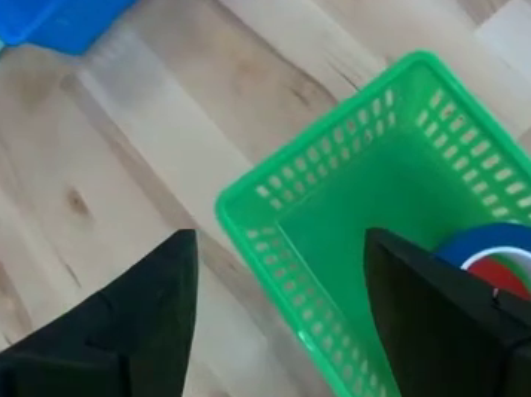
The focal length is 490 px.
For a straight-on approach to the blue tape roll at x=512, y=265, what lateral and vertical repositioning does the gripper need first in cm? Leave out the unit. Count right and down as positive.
(10, 5)

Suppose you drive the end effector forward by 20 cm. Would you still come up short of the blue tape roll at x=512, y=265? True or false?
False

